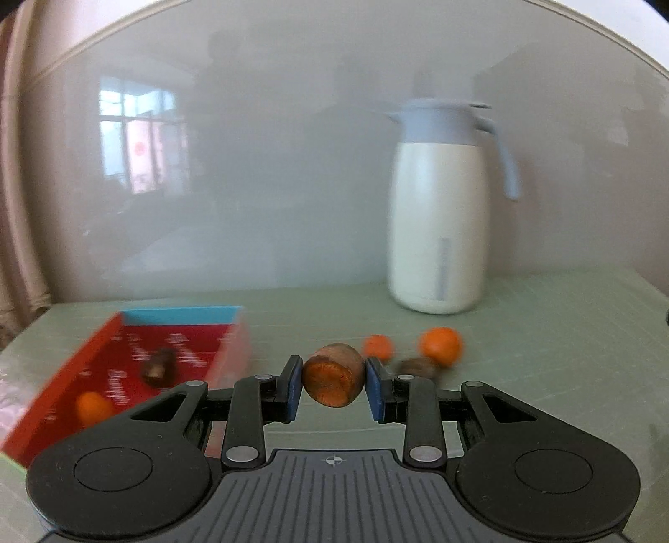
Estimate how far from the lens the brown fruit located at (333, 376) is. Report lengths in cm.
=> 12.2
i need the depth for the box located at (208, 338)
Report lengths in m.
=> 0.323
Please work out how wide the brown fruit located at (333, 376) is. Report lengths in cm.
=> 2.8
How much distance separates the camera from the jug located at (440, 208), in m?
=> 0.330
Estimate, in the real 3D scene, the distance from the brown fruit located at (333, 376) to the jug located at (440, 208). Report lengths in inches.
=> 10.7
